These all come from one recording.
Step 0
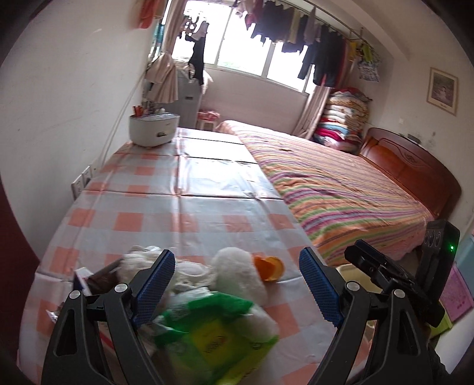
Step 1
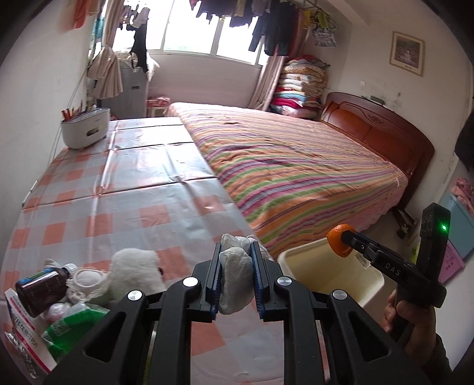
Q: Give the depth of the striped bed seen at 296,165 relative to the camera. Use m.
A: 0.61 m
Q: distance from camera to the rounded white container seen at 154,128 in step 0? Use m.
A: 0.58 m
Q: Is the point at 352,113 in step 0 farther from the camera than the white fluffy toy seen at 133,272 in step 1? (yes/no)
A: yes
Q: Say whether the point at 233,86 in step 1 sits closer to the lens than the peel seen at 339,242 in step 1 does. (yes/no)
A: no
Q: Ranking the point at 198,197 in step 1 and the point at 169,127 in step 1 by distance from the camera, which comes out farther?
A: the point at 169,127 in step 1
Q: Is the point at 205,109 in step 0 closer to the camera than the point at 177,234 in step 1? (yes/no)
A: no
